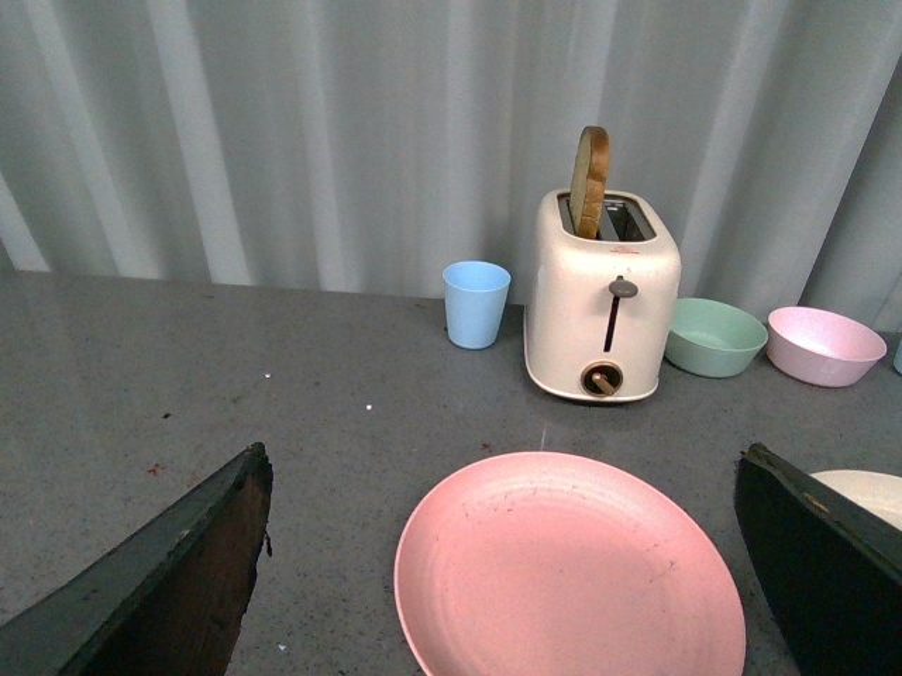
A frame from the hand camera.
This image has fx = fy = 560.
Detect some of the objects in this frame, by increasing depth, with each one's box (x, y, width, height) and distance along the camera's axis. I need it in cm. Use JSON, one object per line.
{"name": "pink oval plate", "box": [395, 452, 351, 224], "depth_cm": 41.4}
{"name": "cream plate", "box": [812, 469, 90, 61], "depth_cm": 45.8}
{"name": "cream toaster", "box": [524, 190, 157, 213], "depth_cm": 51.1}
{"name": "wooden bread slice", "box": [569, 127, 41, 112], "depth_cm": 53.3}
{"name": "blue cup", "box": [443, 261, 69, 88], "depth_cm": 61.0}
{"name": "pink bowl", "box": [767, 307, 119, 80], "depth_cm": 67.8}
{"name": "green bowl", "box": [665, 299, 103, 78], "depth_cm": 70.4}

